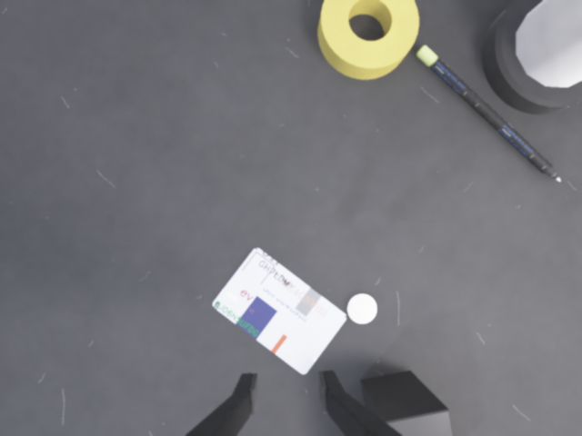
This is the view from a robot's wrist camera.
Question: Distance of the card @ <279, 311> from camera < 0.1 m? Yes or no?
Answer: No.

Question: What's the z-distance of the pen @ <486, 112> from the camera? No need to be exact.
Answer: 0.27 m.

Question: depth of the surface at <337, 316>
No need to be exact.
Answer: 0.27 m.

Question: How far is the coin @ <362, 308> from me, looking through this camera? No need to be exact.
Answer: 0.27 m.

